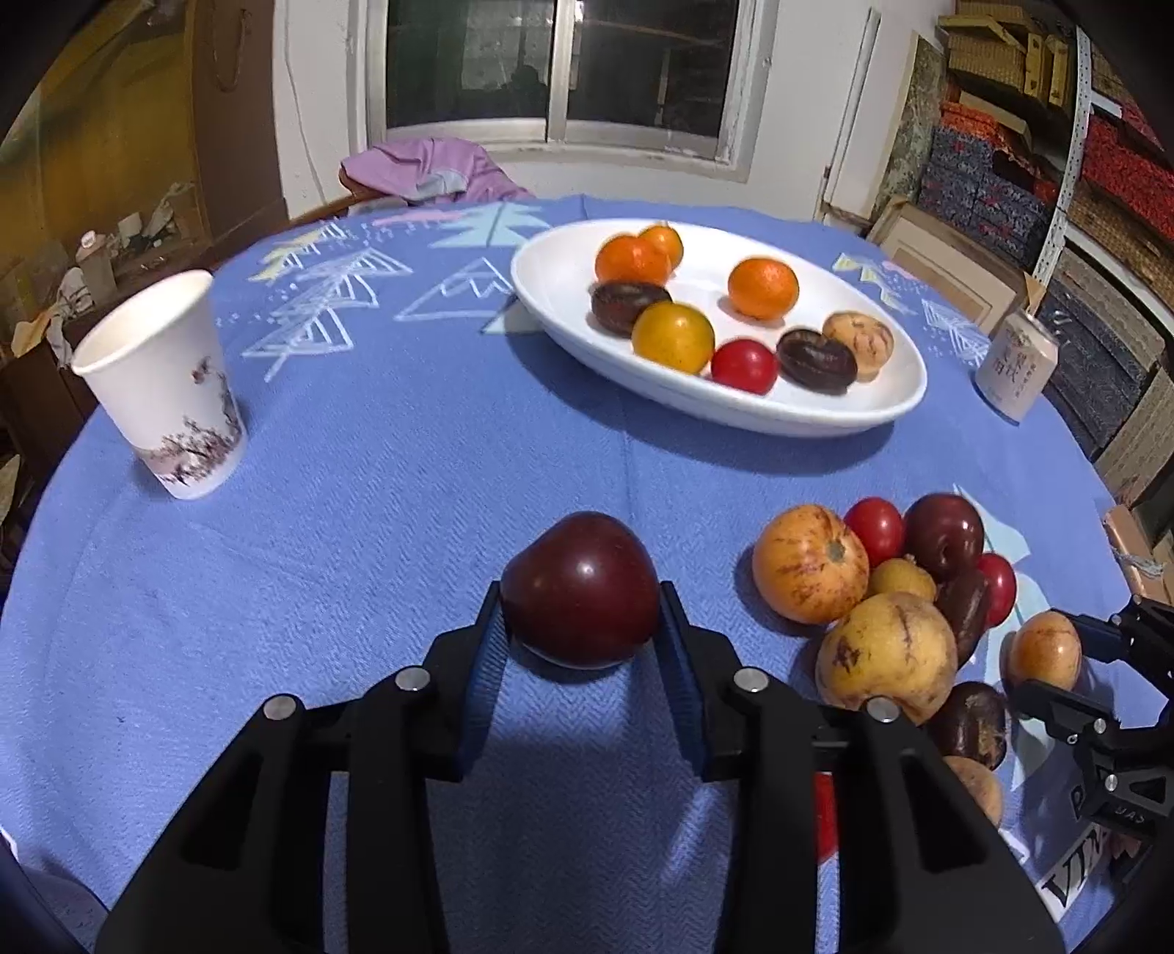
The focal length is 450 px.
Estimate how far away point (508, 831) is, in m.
0.091
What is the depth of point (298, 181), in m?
0.881
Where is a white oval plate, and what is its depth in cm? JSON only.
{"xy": [558, 272], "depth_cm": 26.1}
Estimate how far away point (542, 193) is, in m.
1.092
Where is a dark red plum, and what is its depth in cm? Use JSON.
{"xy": [580, 588], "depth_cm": 9.7}
